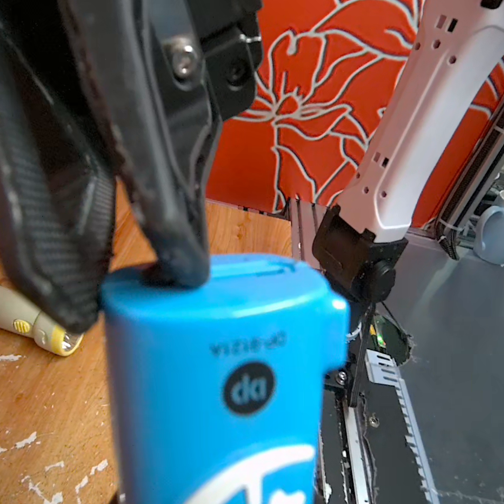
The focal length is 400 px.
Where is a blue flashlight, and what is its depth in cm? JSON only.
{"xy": [223, 353], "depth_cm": 5.3}
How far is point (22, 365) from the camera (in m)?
0.38
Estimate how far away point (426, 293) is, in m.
0.61
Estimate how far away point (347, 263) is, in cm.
41.9
